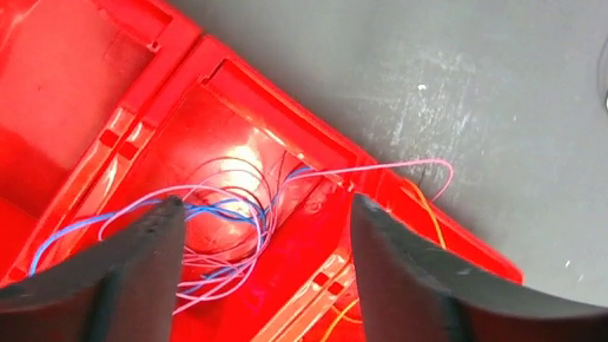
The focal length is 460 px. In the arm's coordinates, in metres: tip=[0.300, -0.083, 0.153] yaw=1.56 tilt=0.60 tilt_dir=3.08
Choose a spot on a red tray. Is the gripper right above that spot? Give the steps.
Red tray: pixel (25, 48)
Going straight down, the gripper lands at: (261, 134)
Error right in the picture ~ -0.138 m
Error up in the picture ~ 0.043 m
Picture right, in the arm's axes = (cos(yaw), sin(yaw)) = (cos(1.56), sin(1.56)) = (0.011, 1.000)
Picture up, in the arm's axes = (-sin(yaw), cos(yaw)) = (-1.000, 0.011)
Move = error right * picture right + error up * picture up = -0.138 * (0.011, 1.000) + 0.043 * (-1.000, 0.011) = (-0.045, -0.138) m
New position = tip + move = (0.300, -0.083) + (-0.045, -0.138) = (0.255, -0.221) m
Distance to move = sqrt((-0.045)**2 + (-0.138)**2) = 0.145 m
Lined up (within 0.02 m)? 0.145 >= 0.02, so no
